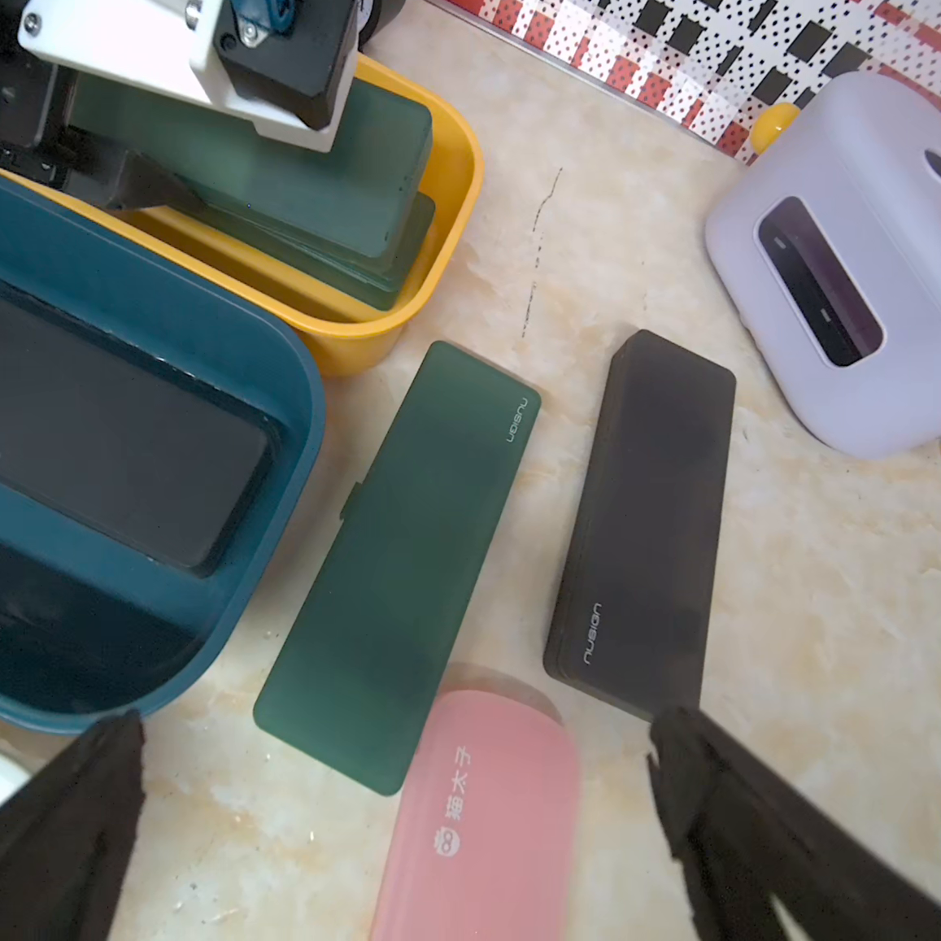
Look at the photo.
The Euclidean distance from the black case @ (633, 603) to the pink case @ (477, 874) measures 13 cm.
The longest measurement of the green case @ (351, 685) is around 20 cm.
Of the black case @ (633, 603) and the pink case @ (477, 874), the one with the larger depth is the black case.
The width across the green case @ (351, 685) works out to 7 cm.
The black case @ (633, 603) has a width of 7 cm.
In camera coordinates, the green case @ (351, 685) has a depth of 24 cm.
